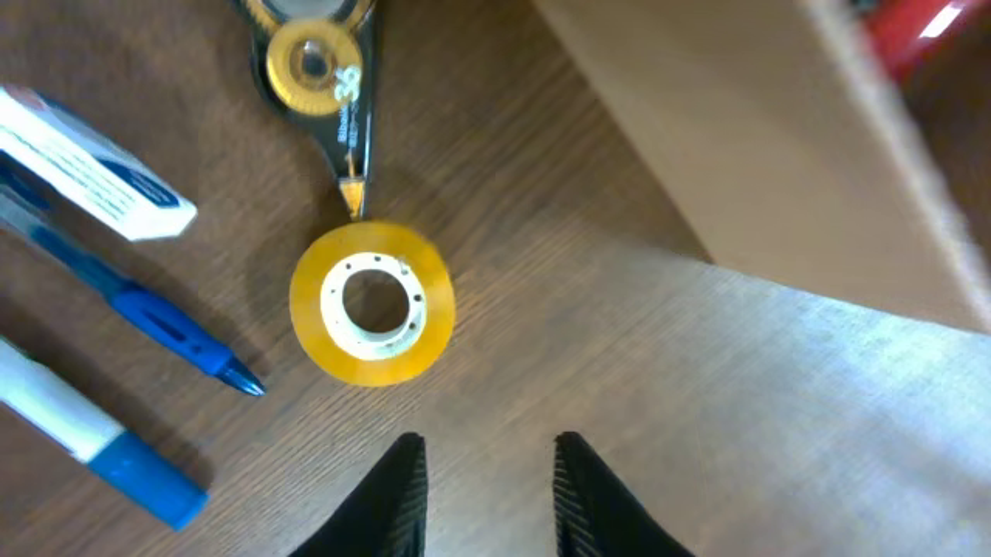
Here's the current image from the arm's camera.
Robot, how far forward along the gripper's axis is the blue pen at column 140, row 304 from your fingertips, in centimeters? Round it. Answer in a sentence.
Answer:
Only counting the approach direction, the blue pen at column 140, row 304 is forward of the fingertip plane by 7 centimeters.
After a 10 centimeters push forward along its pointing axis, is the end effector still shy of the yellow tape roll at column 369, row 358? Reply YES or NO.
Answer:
NO
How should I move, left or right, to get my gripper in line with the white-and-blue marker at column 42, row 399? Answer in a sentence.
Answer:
From the hand's current position, the white-and-blue marker at column 42, row 399 is to the left.
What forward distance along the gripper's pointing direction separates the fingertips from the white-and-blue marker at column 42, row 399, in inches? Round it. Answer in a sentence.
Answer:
Along the gripper's pointing direction, the white-and-blue marker at column 42, row 399 lies ahead of the fingertips by 2 inches.
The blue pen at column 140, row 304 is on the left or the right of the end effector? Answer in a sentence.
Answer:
To center on the blue pen at column 140, row 304, the arm must translate left.
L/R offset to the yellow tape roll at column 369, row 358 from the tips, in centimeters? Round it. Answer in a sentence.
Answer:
To line the gripper up with the yellow tape roll at column 369, row 358, it needs to move 4 centimeters to the left.
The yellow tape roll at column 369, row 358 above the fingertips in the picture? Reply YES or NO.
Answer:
YES.
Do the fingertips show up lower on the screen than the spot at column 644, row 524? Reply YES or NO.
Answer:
NO.
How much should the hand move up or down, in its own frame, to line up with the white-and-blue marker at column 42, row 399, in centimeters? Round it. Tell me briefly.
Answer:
It's 3 centimeters down in the gripper's frame.
